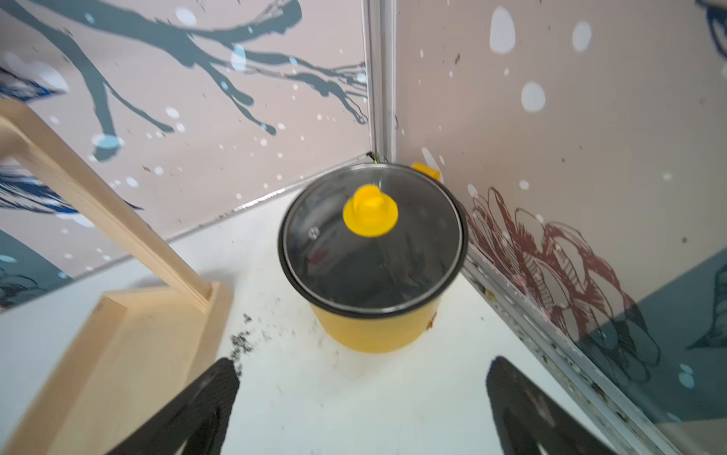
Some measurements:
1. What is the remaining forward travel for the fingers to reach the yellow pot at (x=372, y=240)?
Approximately 12.5 cm.
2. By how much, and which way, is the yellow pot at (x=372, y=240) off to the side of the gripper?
Right by 0.8 cm.
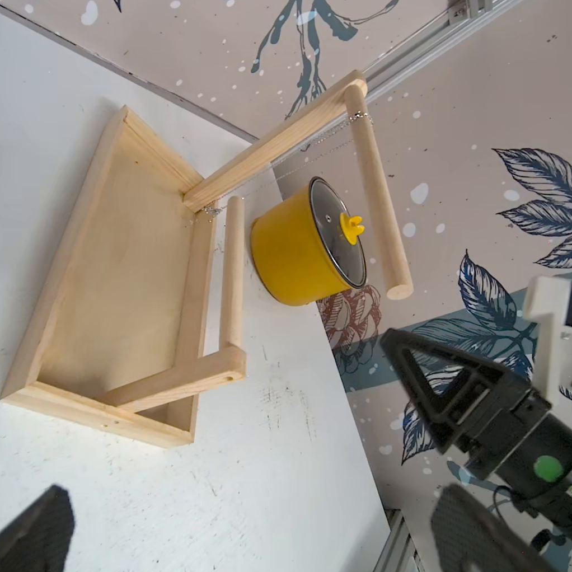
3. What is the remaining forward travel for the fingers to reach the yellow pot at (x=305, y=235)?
Approximately 43.3 cm.
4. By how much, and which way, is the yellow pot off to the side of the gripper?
Right by 7.4 cm.
